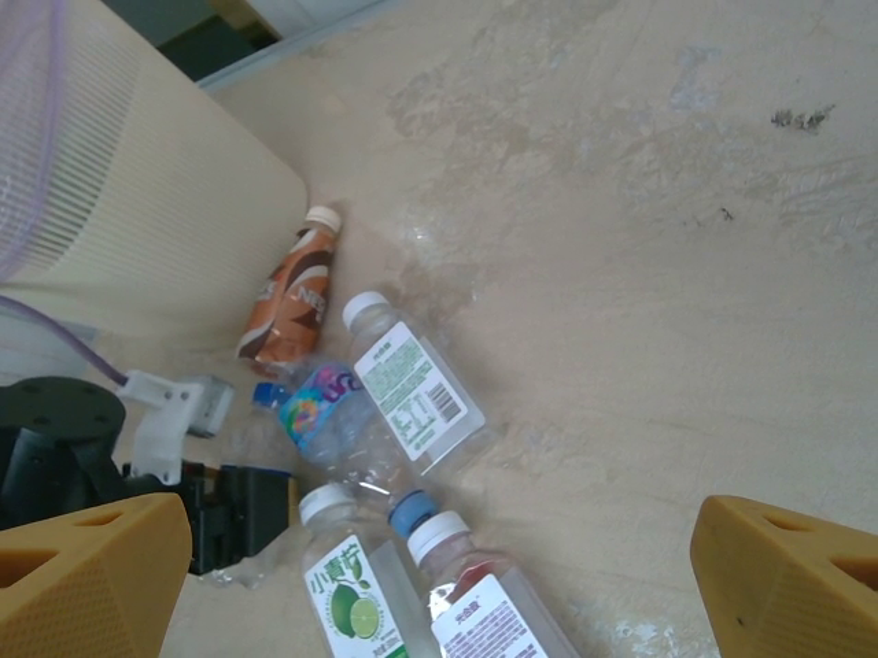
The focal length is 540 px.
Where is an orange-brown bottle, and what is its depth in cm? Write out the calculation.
Pixel: (281, 335)
Edge pixels: (269, 279), (325, 302)
Span in pixels = √((325 − 269)² + (302 − 279)²) = 61 px
Physical span ≈ 5.2 cm
Depth = focal length × physical span / span in pixels = 540 × 5.2 / 61 = 46.0 cm
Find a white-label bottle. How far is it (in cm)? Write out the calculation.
Pixel: (358, 579)
Edge pixels: (308, 593), (406, 564)
Span in pixels = √((406 − 308)² + (593 − 564)²) = 102 px
Physical span ≈ 7.0 cm
Depth = focal length × physical span / span in pixels = 540 × 7.0 / 102 = 37.1 cm
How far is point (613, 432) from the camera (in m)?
0.341
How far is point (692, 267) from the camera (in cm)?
34.8
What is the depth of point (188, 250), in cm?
43.3
